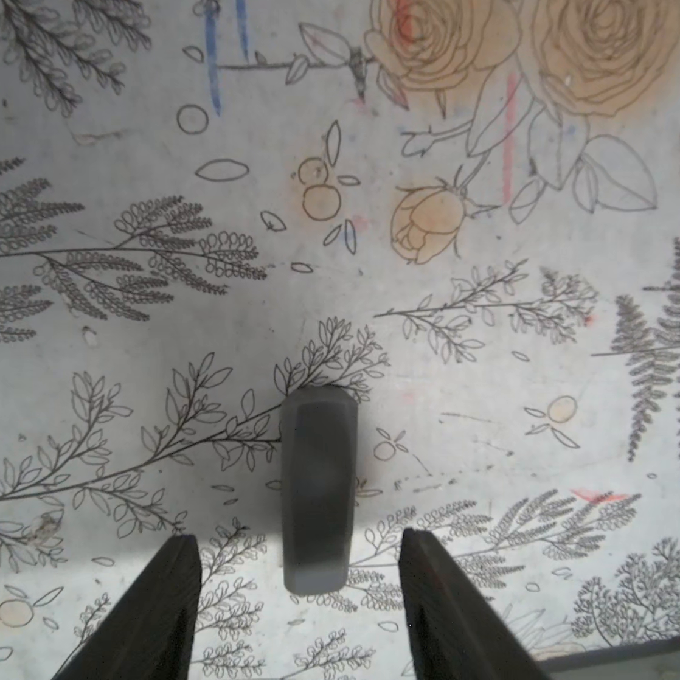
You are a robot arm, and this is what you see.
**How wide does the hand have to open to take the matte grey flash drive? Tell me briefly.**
About 1.8 centimeters.

